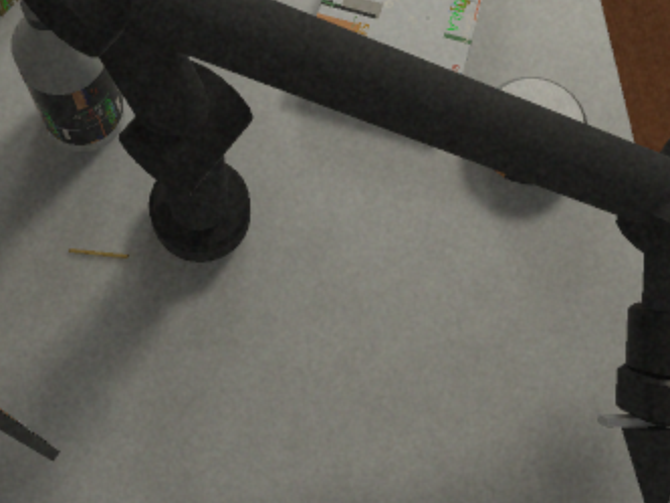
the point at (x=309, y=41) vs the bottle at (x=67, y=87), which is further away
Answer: the bottle at (x=67, y=87)
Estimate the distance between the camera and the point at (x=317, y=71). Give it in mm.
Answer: approx. 620 mm
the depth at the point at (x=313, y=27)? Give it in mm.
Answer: approx. 618 mm
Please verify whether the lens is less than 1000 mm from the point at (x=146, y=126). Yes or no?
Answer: yes
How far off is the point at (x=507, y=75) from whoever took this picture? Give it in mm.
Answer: approx. 949 mm
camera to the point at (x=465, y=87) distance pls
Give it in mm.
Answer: approx. 657 mm
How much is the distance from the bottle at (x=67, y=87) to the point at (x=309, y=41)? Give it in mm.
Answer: approx. 251 mm
